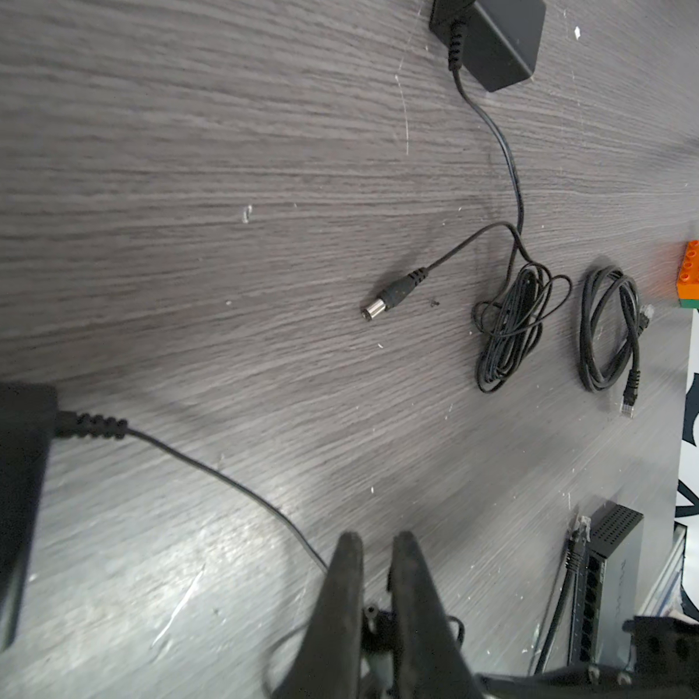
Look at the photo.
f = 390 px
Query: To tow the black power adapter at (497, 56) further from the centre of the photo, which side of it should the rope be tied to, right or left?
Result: right
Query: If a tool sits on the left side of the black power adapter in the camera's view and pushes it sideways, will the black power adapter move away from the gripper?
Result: yes
